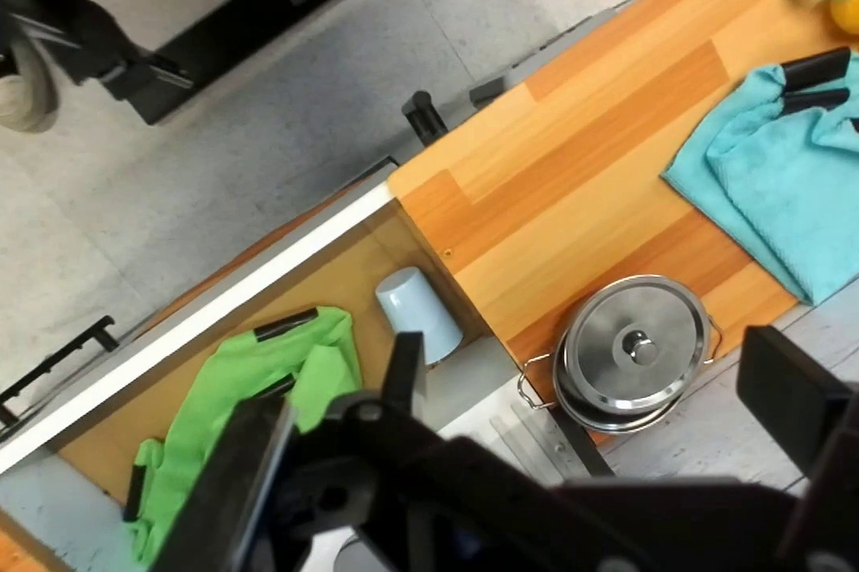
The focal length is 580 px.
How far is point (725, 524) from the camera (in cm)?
8.6
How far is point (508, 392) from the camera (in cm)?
40.3
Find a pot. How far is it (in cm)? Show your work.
Position in the image: (600, 419)
Edges: (574, 420), (685, 286)
Size in the image = √((685 - 574)² + (420 - 286)²) = 174 px
Actual size ≈ 11.4 cm
Depth = focal length × actual size / size in the image = 580 × 11.4 / 174 = 38.0 cm
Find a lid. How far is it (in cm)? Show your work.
Position in the image: (606, 361)
Edges: (576, 389), (697, 298)
Size in the image = √((697 - 576)² + (389 - 298)²) = 151 px
Actual size ≈ 9.6 cm
Depth = focal length × actual size / size in the image = 580 × 9.6 / 151 = 36.9 cm
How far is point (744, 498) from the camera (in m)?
0.09
